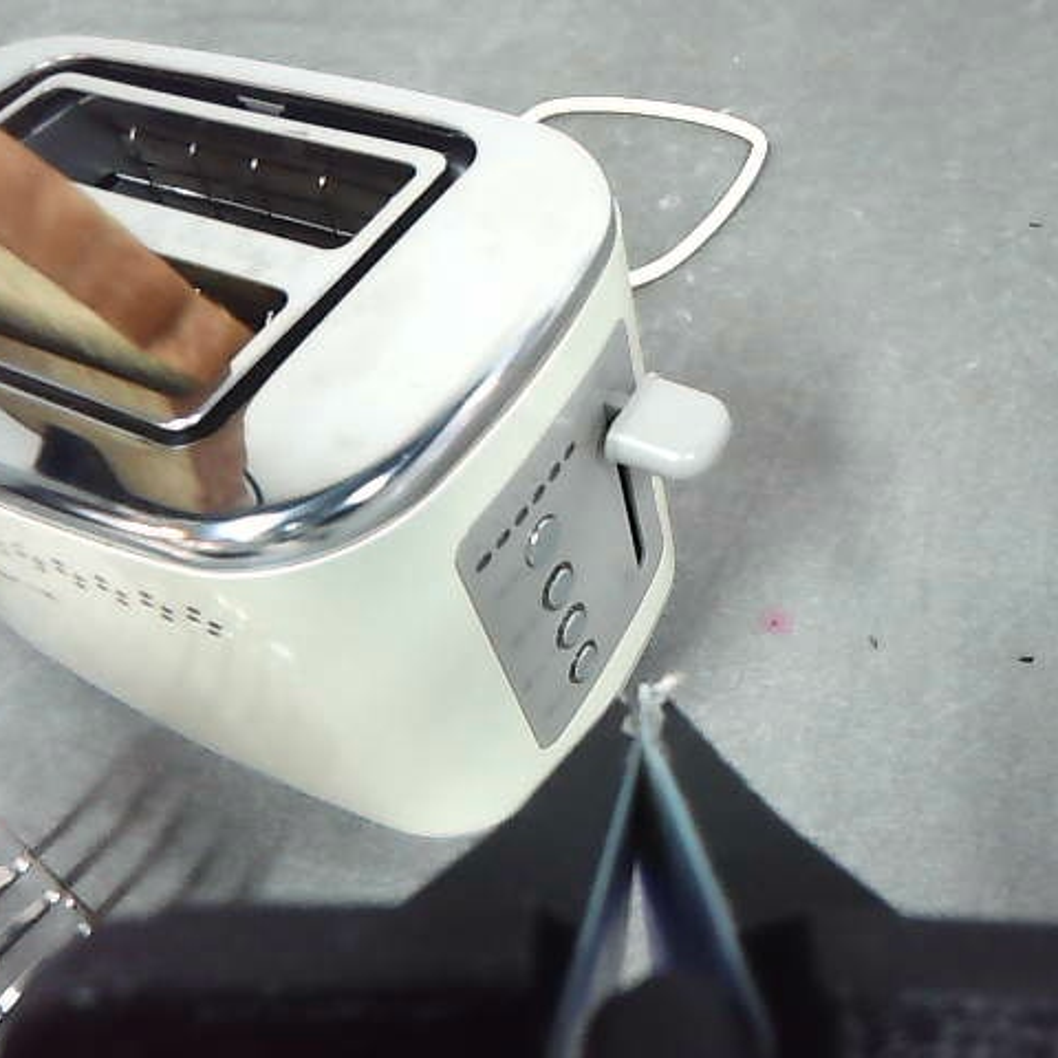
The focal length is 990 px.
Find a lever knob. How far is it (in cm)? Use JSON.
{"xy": [668, 426], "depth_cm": 26.7}
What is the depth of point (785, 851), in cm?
9.1
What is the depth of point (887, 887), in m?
0.317
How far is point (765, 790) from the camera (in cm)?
34.0
